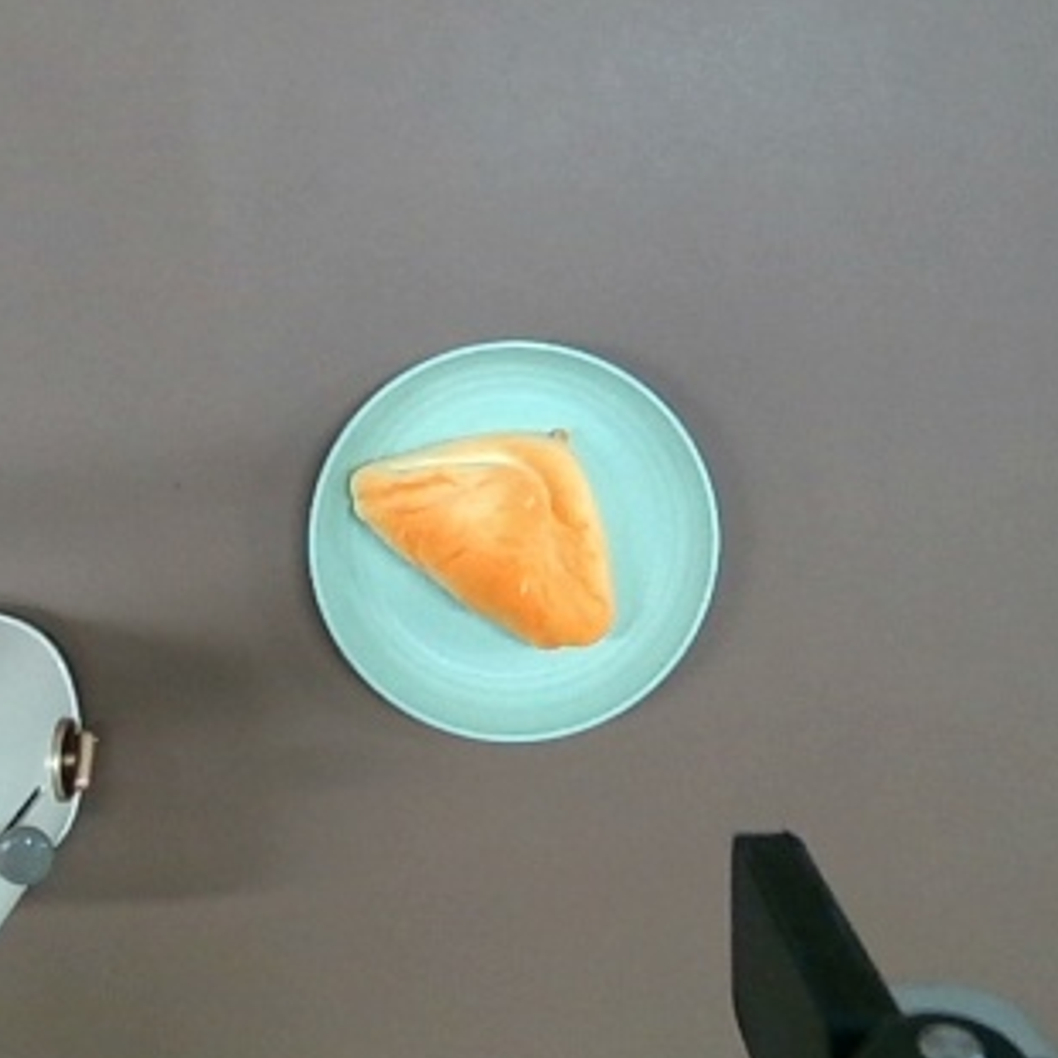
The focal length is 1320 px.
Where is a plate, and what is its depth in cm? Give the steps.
Pixel: (420, 648)
Opposite edges: (307, 540), (716, 540)
Size in pixels = 716 − 307 = 409 px
True size ≈ 20.1 cm
Depth = focal length × true size ÷ size in pixels = 1320 × 20.1 ÷ 409 = 64.9 cm
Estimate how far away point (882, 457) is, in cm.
65.6
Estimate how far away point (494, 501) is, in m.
0.618
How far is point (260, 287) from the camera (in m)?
0.649
